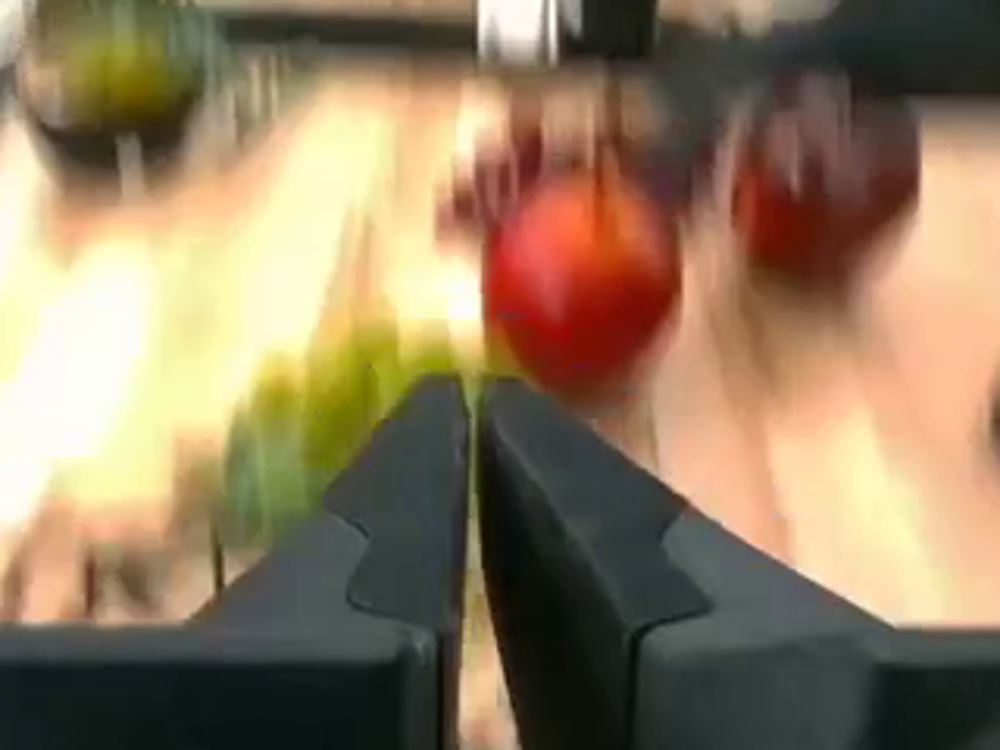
I'm about to grab the apple @ (582, 260). How wide is it?
A) 3 inches
B) 1 inch
C) 6 inches
=> A
What depth does the camera see the apple @ (582, 260) at?
A) 9 inches
B) 25 inches
C) 15 inches
=> C
